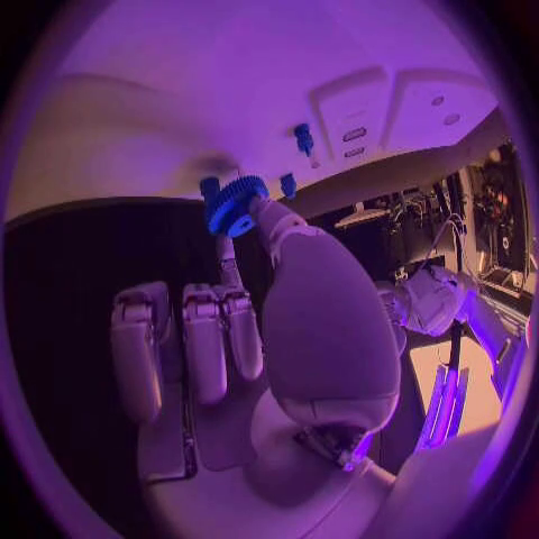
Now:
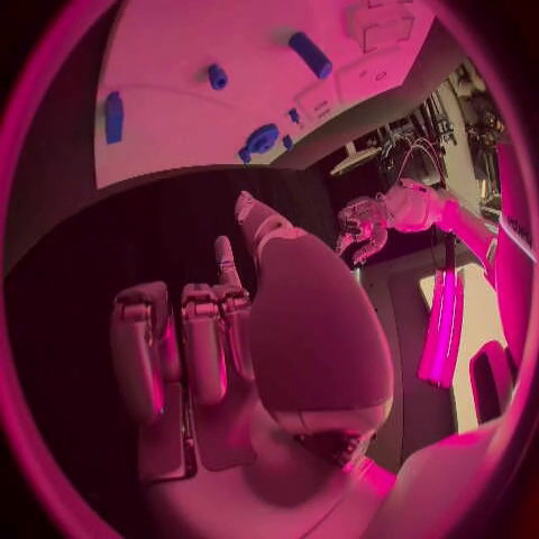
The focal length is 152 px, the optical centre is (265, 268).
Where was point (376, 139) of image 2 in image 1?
[386, 201]
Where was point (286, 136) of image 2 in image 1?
[289, 175]
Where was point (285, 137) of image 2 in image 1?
[287, 176]
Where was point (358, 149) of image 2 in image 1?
[366, 208]
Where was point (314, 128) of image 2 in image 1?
[332, 174]
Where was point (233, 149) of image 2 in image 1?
[187, 179]
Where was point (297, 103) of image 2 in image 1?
[313, 114]
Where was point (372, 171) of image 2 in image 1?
[375, 231]
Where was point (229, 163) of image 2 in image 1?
[189, 198]
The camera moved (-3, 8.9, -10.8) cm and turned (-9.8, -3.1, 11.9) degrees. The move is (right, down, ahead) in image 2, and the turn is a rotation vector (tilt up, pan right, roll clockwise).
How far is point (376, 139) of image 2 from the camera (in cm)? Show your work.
Same point in image 1: (386, 201)
Lens distortion: too large to triangulate
Depth ~ 108.4 cm
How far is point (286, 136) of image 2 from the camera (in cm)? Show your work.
Same point in image 1: (289, 175)
Lens distortion: too large to triangulate
Depth ~ 27.3 cm
